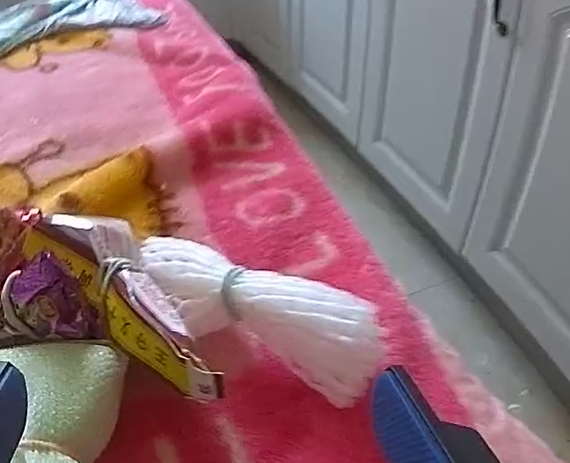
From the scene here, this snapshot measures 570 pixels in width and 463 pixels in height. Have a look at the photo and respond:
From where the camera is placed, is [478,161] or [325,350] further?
[478,161]

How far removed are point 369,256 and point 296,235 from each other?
0.142ft

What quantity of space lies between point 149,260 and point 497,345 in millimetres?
855

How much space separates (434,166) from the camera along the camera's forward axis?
1.018m

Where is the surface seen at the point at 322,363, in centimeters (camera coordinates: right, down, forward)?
(1.5, 5.2, 20.8)

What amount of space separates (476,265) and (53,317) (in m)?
0.873

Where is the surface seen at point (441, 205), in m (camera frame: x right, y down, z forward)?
(0.307, -0.050, 1.029)

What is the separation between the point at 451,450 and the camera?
92 mm

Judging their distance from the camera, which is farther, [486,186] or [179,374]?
[486,186]

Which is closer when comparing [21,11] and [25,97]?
[25,97]

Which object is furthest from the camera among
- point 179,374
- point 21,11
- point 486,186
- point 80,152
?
point 486,186

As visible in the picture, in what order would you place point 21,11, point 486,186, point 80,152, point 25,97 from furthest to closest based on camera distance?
point 486,186, point 21,11, point 25,97, point 80,152

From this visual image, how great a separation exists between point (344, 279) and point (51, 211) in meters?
0.178

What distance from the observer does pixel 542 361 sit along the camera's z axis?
2.832 feet

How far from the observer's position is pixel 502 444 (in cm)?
21.6

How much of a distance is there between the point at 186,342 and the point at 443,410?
11.7cm

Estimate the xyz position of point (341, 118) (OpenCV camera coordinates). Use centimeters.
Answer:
(14.4, -27.7, 131.1)

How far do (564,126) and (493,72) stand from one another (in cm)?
16.1

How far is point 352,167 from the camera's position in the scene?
134.6 centimetres

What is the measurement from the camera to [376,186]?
51.09 inches

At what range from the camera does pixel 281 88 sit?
65.69 inches

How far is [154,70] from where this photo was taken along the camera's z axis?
484 mm

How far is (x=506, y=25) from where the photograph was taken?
0.728 meters
